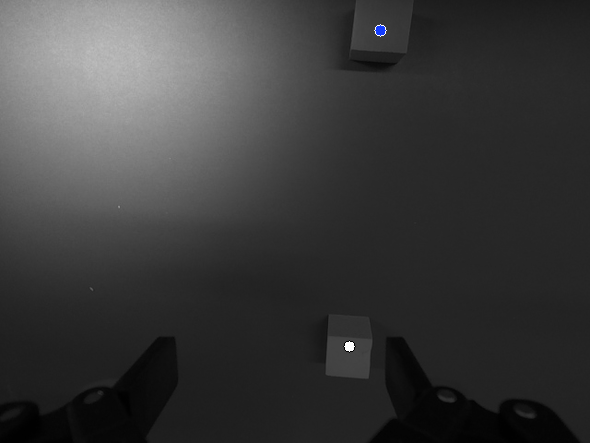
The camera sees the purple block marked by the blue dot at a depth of 0.380 meters.
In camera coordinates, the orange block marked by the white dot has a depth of 0.468 meters.
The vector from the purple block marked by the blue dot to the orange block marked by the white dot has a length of 0.379 meters.
